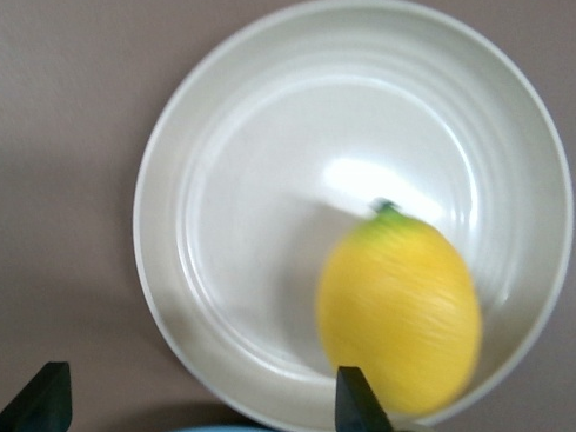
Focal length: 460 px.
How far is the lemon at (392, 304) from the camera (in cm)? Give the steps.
Real span ≈ 7.3 cm
Opposite edges: (331, 254), (473, 370)
Span in the image = sqrt((473 - 331)^2 + (370 - 254)^2) = 183 px
Distance = focal length * real span / span in the image = 460 * 7.3 / 183 = 18.3 cm
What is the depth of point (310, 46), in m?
0.211
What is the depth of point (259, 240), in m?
0.219
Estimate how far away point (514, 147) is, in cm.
21.8
